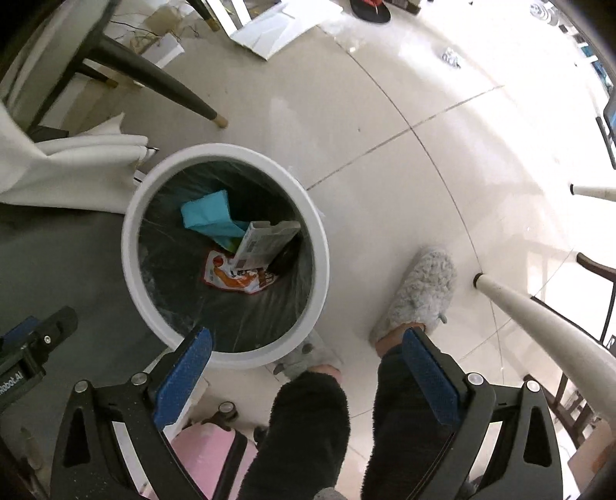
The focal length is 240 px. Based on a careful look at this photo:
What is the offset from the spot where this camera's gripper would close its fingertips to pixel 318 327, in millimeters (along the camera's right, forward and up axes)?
(23, 370, -113)

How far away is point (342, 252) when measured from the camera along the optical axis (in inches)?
18.37

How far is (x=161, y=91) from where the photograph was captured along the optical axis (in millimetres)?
222

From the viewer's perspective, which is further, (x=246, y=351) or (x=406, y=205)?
(x=406, y=205)

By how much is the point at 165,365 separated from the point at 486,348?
2.357 ft

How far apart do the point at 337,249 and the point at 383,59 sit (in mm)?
442

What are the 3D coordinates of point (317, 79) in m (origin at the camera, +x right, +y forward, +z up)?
(0.020, 0.395, 0.372)

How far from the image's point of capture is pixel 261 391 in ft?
1.851

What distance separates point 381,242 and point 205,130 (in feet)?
1.460

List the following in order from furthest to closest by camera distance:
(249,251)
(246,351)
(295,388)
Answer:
(295,388) > (249,251) > (246,351)

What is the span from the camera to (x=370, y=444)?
0.592m

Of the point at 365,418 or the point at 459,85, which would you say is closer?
the point at 459,85

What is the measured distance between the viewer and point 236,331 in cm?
30.0

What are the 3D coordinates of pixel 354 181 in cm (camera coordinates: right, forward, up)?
(8.9, 43.7, 14.6)

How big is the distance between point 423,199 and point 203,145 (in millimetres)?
407

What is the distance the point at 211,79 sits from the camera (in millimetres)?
406

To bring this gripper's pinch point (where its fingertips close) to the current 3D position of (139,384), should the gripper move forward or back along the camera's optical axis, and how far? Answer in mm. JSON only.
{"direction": "back", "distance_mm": 70}

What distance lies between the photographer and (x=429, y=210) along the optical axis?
43.4 centimetres

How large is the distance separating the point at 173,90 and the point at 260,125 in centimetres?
21.4

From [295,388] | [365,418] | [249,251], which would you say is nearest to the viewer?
[249,251]

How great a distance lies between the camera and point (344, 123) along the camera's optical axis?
1.356 feet

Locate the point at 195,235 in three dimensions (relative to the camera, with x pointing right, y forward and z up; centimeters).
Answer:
(-17.9, 35.0, 3.5)

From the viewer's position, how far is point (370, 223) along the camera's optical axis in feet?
1.478

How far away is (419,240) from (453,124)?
0.276 meters

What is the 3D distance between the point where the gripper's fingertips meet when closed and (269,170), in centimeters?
13.7

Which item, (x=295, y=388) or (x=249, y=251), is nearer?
(x=249, y=251)

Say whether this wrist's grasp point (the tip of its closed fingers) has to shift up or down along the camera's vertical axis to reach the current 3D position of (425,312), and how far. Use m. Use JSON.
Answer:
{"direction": "down", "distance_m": 0.068}
